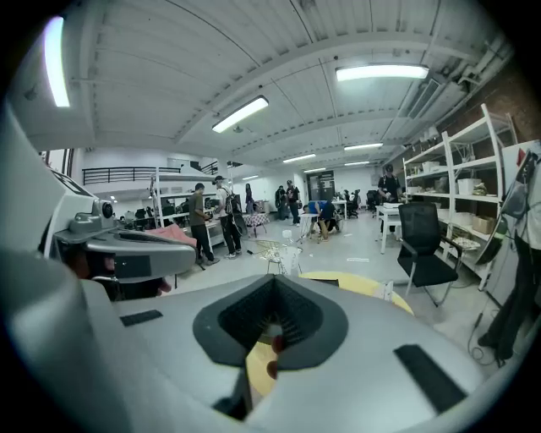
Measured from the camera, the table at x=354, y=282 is 48 cm away.
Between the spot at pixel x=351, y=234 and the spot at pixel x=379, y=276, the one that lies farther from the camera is the spot at pixel x=351, y=234.
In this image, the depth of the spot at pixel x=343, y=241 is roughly 279 cm.
